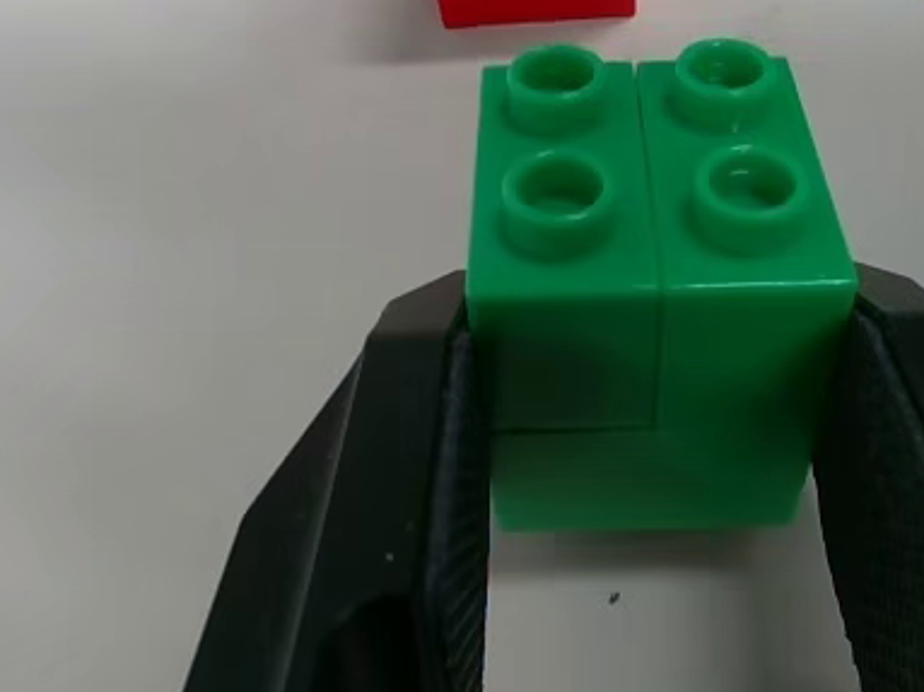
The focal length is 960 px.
Operator: What's the real length of the green cube, longest dimension in centimeters?
Robot: ~4.6 cm
Operator: What gripper opening do I need for the green cube in centimeters?
Robot: ~3.1 cm
